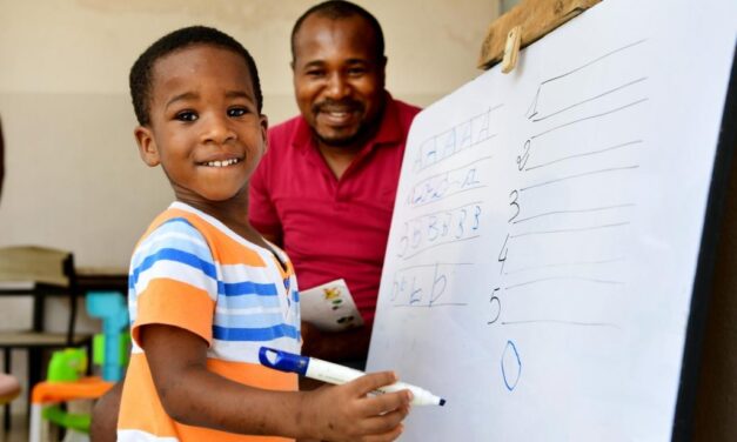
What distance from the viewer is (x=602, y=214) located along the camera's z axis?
87 centimetres

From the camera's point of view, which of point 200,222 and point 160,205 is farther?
point 160,205

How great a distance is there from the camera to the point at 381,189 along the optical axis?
1.90 m

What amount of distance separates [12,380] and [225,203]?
1146mm

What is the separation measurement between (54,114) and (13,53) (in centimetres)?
45

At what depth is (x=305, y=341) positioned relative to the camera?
1.69 m

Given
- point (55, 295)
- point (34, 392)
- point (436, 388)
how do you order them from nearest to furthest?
point (436, 388)
point (34, 392)
point (55, 295)

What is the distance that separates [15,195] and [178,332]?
4.60 meters

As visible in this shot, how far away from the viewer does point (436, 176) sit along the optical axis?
1.46 meters

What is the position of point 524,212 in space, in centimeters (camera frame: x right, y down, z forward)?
(20, -1, 105)

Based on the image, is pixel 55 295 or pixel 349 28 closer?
pixel 349 28

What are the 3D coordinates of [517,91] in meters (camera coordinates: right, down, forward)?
(0.21, -0.18, 1.15)

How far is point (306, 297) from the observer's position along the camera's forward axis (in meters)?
1.62

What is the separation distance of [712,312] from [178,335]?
57 centimetres

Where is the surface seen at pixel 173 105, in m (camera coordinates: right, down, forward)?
(-0.24, -0.15, 1.02)

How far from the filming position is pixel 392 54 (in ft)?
17.0

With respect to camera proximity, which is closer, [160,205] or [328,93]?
[328,93]

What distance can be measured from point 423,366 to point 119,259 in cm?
411

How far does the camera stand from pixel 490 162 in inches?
47.1

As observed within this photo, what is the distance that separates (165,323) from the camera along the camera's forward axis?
863 mm

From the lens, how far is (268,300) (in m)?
1.00

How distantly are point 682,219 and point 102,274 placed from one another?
4.43 meters

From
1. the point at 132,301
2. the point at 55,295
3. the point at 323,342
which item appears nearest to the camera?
the point at 132,301
